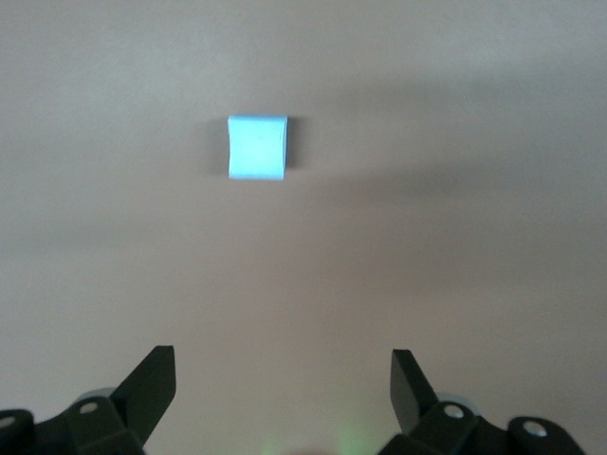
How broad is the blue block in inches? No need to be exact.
around 2 inches
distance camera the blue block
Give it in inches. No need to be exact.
around 15 inches
